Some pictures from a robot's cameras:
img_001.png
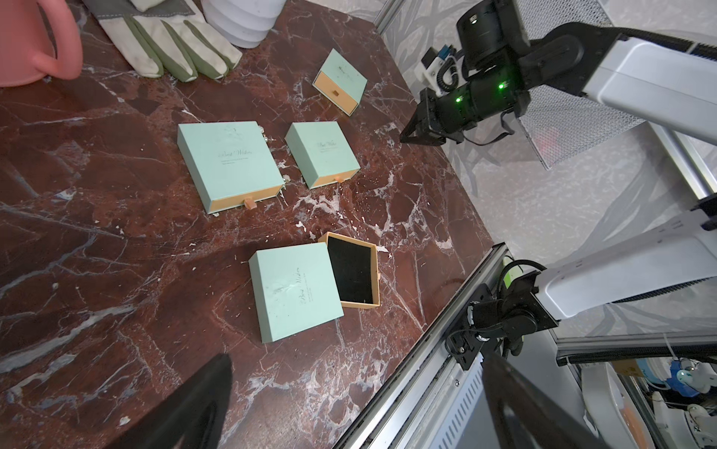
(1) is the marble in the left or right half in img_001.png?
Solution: left
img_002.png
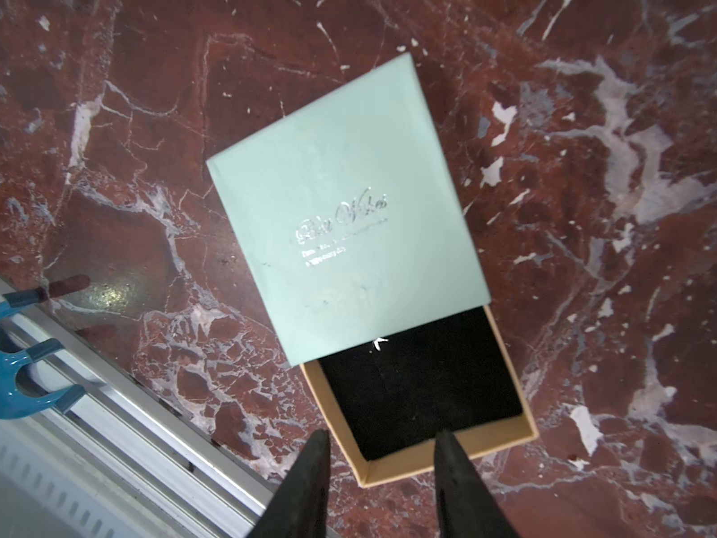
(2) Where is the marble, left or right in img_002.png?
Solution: right
